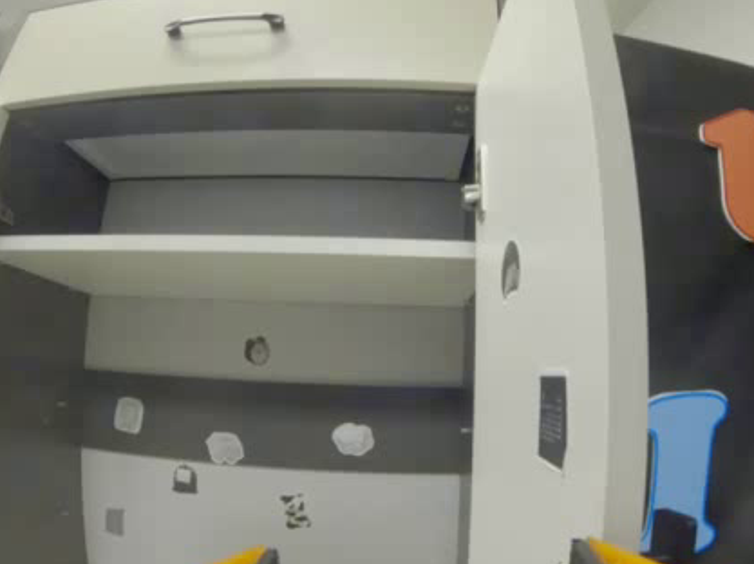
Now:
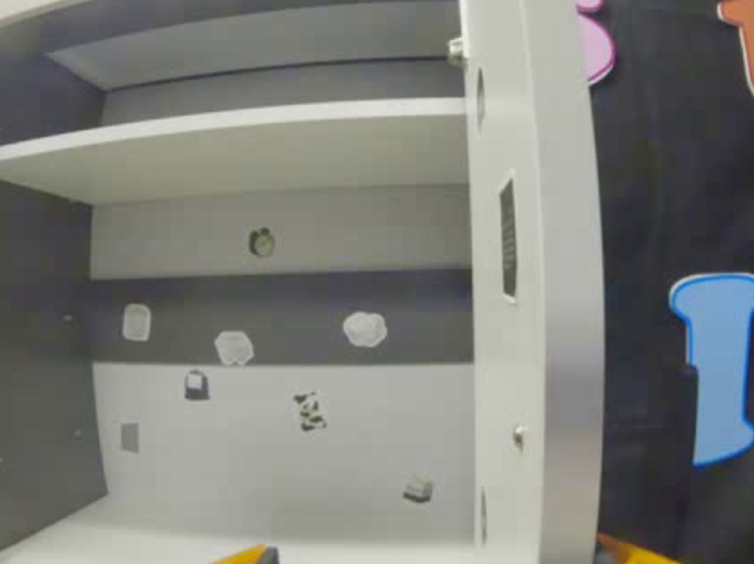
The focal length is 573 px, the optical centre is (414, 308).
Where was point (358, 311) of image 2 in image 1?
[348, 422]
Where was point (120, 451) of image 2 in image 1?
[104, 533]
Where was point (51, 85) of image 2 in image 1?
[62, 170]
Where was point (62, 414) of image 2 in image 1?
[50, 495]
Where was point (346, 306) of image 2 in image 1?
[336, 417]
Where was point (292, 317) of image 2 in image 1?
[283, 423]
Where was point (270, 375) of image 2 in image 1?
[258, 475]
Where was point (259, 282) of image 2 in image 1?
[253, 388]
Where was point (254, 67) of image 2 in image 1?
[261, 174]
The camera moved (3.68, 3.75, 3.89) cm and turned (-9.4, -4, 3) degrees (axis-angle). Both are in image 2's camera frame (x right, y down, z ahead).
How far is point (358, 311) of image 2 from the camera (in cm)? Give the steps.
Same point in image 1: (348, 422)
Lens distortion: too large to triangulate
Depth by eye ≈ 68.4 cm
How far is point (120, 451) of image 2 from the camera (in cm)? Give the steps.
Same point in image 1: (104, 533)
Lens distortion: too large to triangulate
Depth by eye ≈ 69.2 cm
